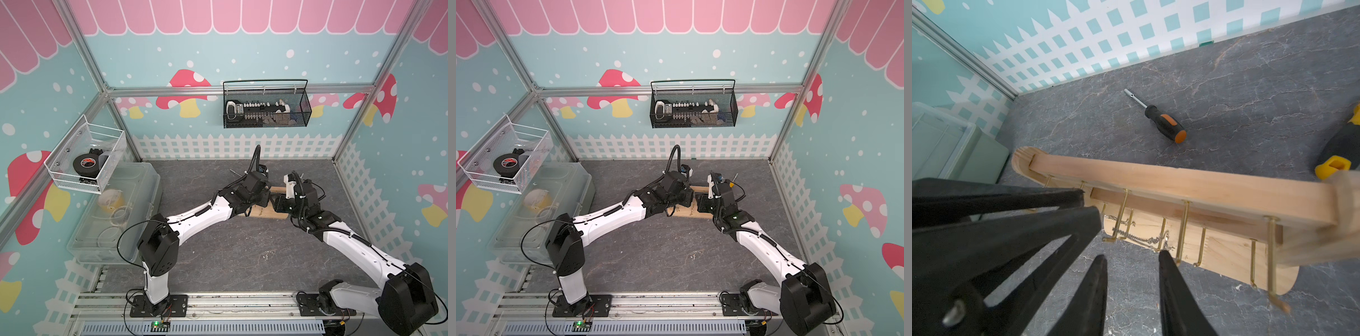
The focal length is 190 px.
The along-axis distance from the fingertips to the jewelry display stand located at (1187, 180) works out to 3cm.
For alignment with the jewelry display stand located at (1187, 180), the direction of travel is right.
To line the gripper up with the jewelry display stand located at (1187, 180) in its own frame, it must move 3cm up.
